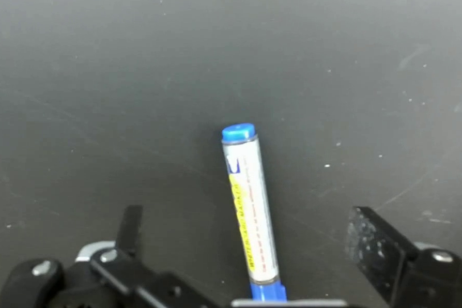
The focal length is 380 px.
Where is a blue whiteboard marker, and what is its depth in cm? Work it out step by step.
Location: (252, 211)
Edge pixels: (236, 217), (269, 211)
Span in the image = sqrt((269 - 236)**2 + (217 - 211)**2) = 34 px
Actual span ~ 1.8 cm
Depth = focal length * actual span / span in the image = 380 * 1.8 / 34 = 20.1 cm
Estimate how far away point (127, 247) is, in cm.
12.4
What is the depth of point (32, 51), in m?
0.205
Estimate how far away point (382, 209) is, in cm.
21.8
